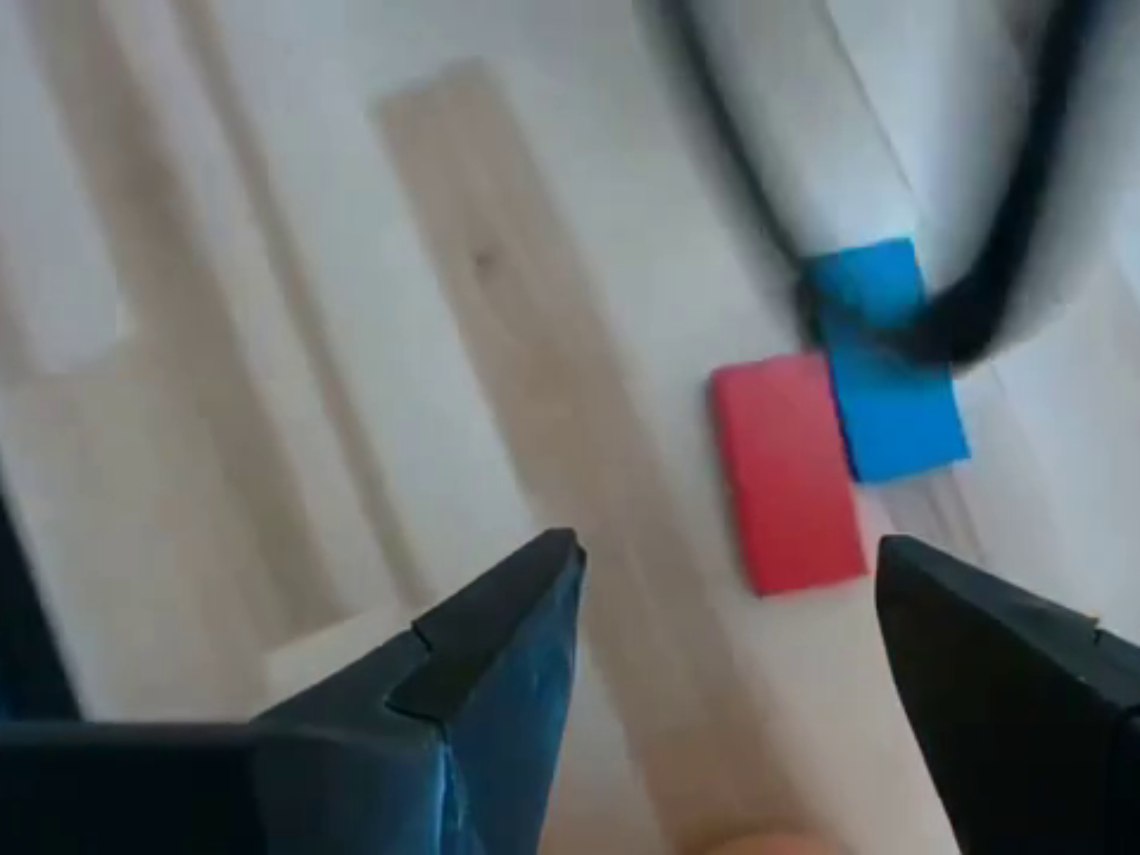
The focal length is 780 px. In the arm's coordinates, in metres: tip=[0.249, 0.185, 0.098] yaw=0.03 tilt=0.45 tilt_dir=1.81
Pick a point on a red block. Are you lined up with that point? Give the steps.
Red block: at (787, 471)
Where the gripper would land: (734, 532)
Error right in the picture ≈ 0.013 m
Error up in the picture ≈ 0.016 m
Picture right, in the arm's axes = (cos(yaw), sin(yaw)) = (cos(0.03), sin(0.03)) = (1.000, 0.030)
Picture up, in the arm's axes = (-sin(yaw), cos(yaw)) = (-0.030, 1.000)
Move = error right × picture right + error up × picture up = 0.013 × (1.000, 0.030) + 0.016 × (-0.030, 1.000) = (0.013, 0.016) m
Target = tip + move = (0.249, 0.185) + (0.013, 0.016) = (0.262, 0.201) m
Distance to move = √(0.013² + 0.016²) = 0.021 m
Lined up (within 0.02 m)? 0.021 ≥ 0.02, so no
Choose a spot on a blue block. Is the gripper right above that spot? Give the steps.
Blue block: at (887, 378)
Where the gripper would land: (734, 532)
Error right in the picture ≈ 0.040 m
Error up in the picture ≈ 0.041 m
Picture right, in the arm's axes = (cos(yaw), sin(yaw)) = (cos(0.03), sin(0.03)) = (1.000, 0.030)
Picture up, in the arm's axes = (-sin(yaw), cos(yaw)) = (-0.030, 1.000)
Move = error right × picture right + error up × picture up = 0.040 × (1.000, 0.030) + 0.041 × (-0.030, 1.000) = (0.039, 0.042) m
Target = tip + move = (0.249, 0.185) + (0.039, 0.042) = (0.288, 0.227) m
Distance to move = √(0.039² + 0.042²) = 0.057 m
Lined up (within 0.02 m)? 0.057 ≥ 0.02, so no
